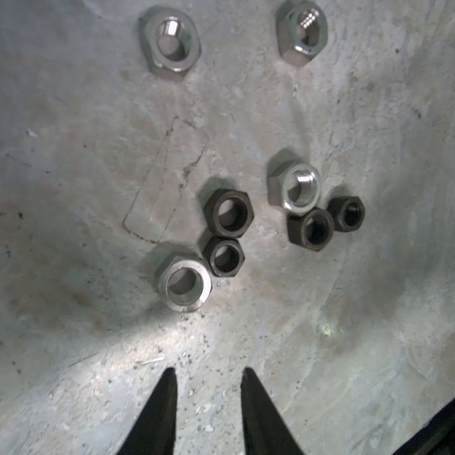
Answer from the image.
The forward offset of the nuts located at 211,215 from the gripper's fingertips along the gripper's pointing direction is 1.8 in.
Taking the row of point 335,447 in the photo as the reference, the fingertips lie above it.
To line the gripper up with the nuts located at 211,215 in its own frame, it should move 0.1 in right and 1.6 in up.
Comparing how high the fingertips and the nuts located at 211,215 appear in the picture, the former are lower.
